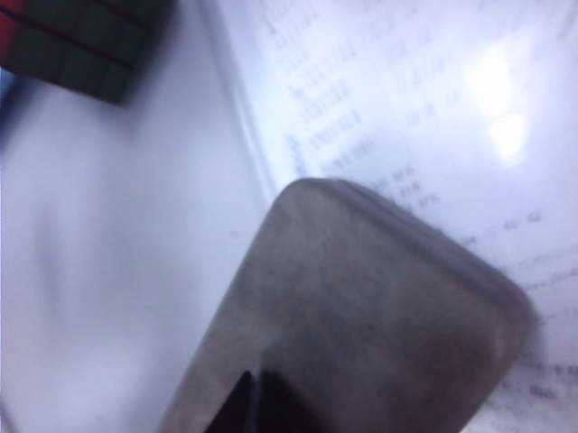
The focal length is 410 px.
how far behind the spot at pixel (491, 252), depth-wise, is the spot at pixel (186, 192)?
6.2 cm more distance.
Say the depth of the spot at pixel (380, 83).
The depth is 12.5 cm.
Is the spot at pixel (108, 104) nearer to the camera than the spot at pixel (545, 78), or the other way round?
The spot at pixel (545, 78) is nearer.
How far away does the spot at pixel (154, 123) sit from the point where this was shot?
Approximately 18.0 cm.
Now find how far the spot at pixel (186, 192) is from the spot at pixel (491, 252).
I'd say 11.6 cm.
